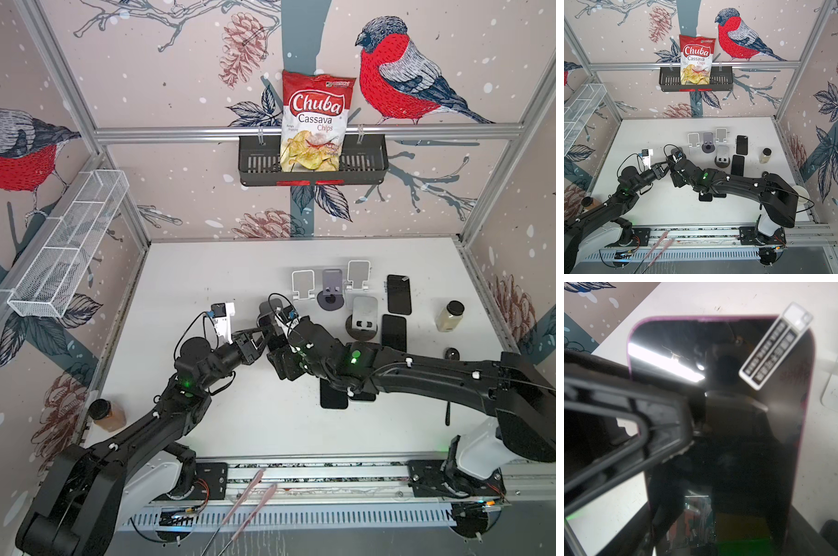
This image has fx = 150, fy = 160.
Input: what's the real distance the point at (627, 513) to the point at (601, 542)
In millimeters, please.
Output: about 53 millimetres
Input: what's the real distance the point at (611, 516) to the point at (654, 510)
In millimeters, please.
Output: about 242 millimetres
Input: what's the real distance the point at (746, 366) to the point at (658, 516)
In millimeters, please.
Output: about 79 millimetres
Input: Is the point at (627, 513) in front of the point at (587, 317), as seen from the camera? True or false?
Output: true
